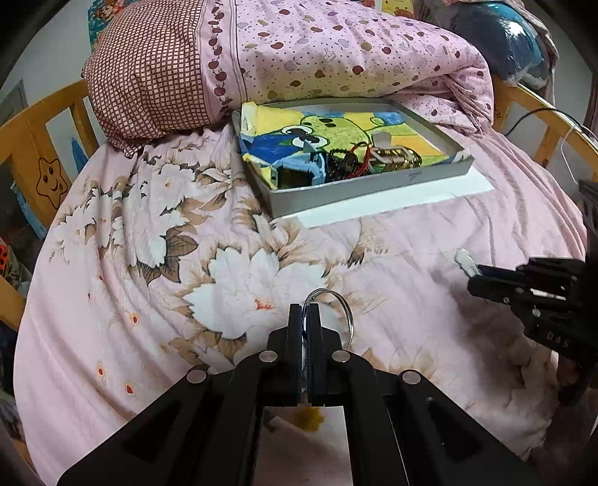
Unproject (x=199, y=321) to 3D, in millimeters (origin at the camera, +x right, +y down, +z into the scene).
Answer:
(-75, 52, 154)

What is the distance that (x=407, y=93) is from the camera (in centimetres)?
40.1

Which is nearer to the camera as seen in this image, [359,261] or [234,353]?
[234,353]

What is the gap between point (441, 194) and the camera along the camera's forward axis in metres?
0.263

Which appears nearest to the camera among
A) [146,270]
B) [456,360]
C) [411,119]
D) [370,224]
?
[456,360]

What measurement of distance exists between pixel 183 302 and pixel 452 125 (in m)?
0.641

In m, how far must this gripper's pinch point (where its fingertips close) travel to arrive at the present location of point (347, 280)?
0.068

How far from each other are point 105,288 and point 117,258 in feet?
0.104

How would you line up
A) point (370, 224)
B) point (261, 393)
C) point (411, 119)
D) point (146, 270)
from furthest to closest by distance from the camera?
point (411, 119) → point (370, 224) → point (146, 270) → point (261, 393)

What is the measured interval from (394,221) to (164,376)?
25.2cm

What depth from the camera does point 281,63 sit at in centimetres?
26.0

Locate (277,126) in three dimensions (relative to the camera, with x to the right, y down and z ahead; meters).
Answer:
(-0.038, -0.214, 0.349)

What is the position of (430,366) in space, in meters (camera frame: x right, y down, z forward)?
(0.097, 0.085, 0.136)

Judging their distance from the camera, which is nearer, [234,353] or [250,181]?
[234,353]

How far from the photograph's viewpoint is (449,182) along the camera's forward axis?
28.4cm

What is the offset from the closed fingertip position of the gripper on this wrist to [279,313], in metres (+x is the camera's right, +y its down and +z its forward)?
(-0.015, 0.011, 0.036)

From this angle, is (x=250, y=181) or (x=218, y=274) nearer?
(x=218, y=274)

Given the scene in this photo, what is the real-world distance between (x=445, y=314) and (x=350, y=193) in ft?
0.514

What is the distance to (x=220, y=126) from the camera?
1.179 ft

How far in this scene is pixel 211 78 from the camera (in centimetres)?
26.0

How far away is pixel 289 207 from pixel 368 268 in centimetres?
9.6

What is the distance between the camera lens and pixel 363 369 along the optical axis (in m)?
0.069

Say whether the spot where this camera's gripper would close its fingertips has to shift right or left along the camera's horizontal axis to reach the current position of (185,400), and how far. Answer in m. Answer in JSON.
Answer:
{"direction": "left", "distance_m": 0.035}

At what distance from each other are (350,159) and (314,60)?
191 millimetres

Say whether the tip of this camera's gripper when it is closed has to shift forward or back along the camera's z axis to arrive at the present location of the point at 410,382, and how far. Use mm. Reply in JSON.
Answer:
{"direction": "back", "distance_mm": 69}

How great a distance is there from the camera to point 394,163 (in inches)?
9.73

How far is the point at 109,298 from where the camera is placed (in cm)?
13.8
